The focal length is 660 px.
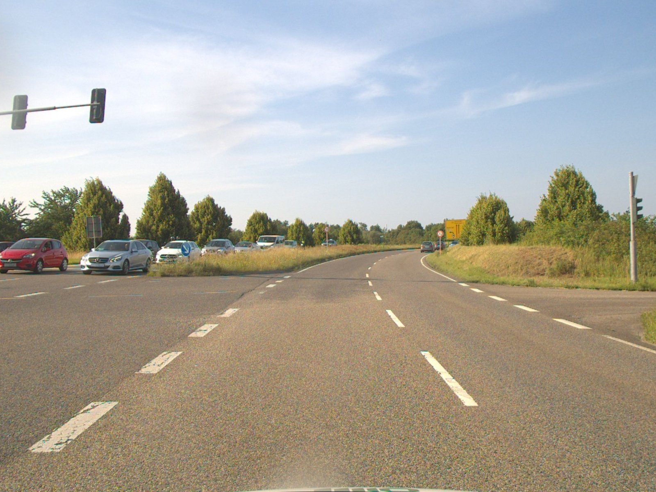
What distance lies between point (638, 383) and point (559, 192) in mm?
40059

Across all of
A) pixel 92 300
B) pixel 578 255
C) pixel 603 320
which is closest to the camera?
pixel 603 320

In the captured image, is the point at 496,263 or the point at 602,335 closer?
the point at 602,335

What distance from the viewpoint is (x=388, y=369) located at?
8125mm

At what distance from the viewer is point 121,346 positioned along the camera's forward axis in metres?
9.45

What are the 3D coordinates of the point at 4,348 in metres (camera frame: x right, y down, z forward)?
(-4.49, 1.35, 9.21)

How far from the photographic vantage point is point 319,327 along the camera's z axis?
12.0m

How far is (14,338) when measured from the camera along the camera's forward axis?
33.6ft

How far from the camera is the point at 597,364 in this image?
8.65m

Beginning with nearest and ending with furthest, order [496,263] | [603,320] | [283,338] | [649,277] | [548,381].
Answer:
[548,381] → [283,338] → [603,320] → [649,277] → [496,263]

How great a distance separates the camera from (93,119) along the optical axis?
27790 millimetres

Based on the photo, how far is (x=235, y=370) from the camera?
7864 mm

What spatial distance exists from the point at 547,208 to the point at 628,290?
75.7 ft

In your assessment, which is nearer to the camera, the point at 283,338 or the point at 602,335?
the point at 283,338

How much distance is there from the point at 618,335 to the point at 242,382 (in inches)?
285

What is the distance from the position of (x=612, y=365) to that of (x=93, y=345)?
7.21 m

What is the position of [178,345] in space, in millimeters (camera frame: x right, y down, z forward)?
(-2206, 1401, 9755)

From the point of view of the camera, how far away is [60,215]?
78.0 meters

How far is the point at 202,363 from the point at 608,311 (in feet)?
36.4

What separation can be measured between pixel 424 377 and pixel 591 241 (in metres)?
25.8

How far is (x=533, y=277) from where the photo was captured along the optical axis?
28.9m

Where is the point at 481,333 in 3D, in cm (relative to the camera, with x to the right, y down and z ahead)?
(265, 145, 1143)
